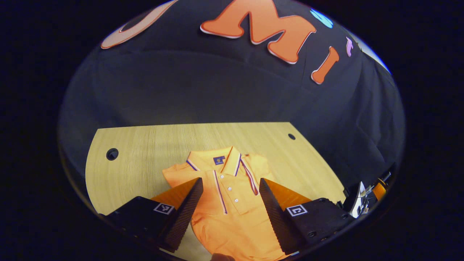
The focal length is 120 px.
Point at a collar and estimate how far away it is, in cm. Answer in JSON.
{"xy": [219, 160], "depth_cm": 34.1}
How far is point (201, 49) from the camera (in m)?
0.225
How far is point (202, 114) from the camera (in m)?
0.428
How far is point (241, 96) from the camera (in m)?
0.414
